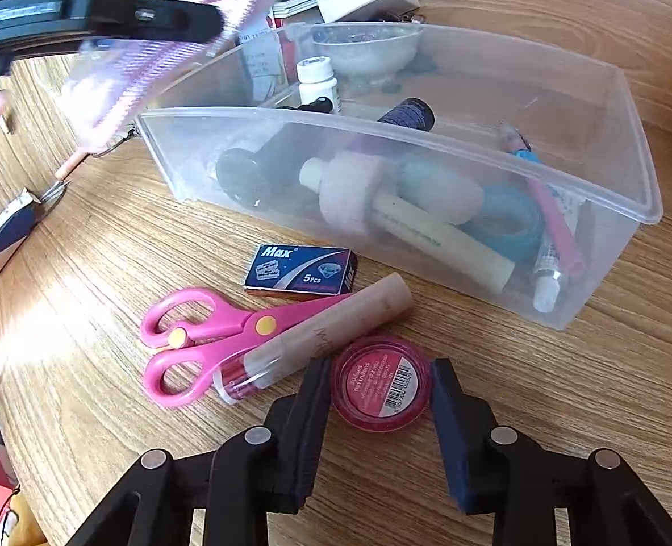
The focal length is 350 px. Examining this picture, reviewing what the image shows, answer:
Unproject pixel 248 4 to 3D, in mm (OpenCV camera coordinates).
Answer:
(-44, -121, 122)

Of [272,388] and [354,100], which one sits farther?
[354,100]

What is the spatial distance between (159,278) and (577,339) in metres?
0.217

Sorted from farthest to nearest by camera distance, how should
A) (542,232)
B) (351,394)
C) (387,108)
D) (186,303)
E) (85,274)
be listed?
(387,108)
(85,274)
(186,303)
(351,394)
(542,232)

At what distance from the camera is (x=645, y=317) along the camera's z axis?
0.115 m

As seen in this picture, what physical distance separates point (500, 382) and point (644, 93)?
31.7 centimetres

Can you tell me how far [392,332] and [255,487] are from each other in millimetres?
89

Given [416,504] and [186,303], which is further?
[186,303]

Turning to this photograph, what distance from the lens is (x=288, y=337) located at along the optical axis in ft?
0.421

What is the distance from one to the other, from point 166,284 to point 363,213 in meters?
0.120

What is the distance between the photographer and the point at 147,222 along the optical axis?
228mm

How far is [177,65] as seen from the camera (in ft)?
0.403

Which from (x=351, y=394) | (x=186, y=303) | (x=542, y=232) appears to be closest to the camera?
(x=542, y=232)

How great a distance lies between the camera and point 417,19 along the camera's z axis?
24.9 cm

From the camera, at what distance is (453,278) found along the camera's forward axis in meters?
0.139

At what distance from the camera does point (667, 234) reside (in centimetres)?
13.9

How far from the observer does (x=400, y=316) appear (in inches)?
5.68

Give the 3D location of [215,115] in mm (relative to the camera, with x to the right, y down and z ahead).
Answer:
(-54, -69, 137)

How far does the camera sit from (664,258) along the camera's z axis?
0.428ft

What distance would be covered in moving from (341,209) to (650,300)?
0.156 meters

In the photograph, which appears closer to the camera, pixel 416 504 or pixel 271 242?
pixel 416 504

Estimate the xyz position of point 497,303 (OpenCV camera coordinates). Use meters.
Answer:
(0.067, 0.012, 0.135)

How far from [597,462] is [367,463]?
0.251 feet
